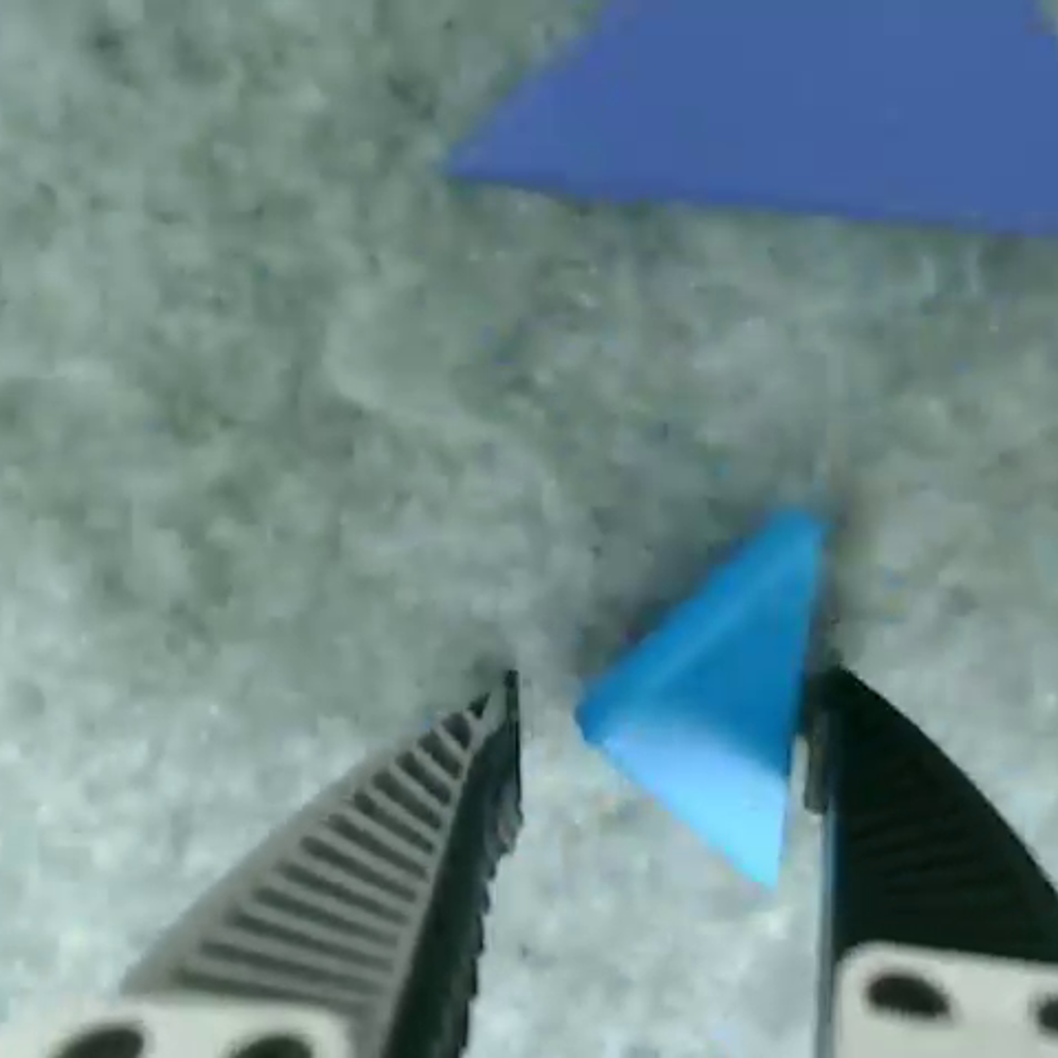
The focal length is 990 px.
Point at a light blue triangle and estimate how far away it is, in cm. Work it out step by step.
Location: (708, 691)
Opposite edges: (605, 672), (802, 701)
Apparent span = √((802 − 605)² + (701 − 672)²) = 199 px
Real span ≈ 2.2 cm
Distance = focal length × real span ÷ apparent span = 990 × 2.2 ÷ 199 = 10.9 cm
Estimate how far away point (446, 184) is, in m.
0.09
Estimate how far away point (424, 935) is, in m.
0.08
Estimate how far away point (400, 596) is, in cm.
10.8
